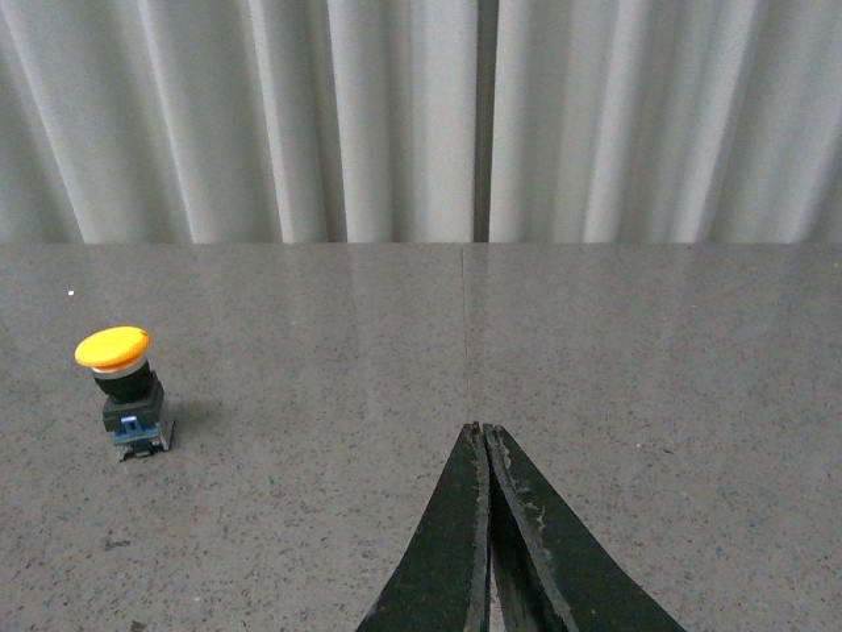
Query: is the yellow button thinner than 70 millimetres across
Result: Yes.
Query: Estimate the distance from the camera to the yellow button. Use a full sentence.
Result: The camera sees the yellow button at a depth of 300 millimetres.
